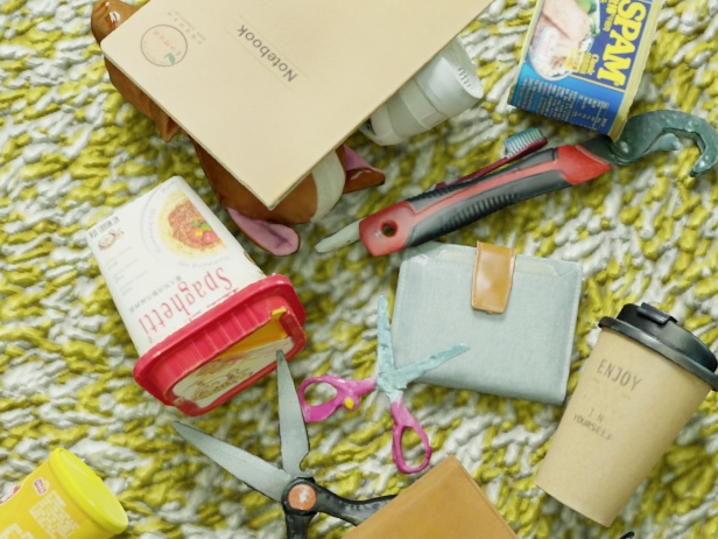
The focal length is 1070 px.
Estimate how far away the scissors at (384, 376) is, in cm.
74.3
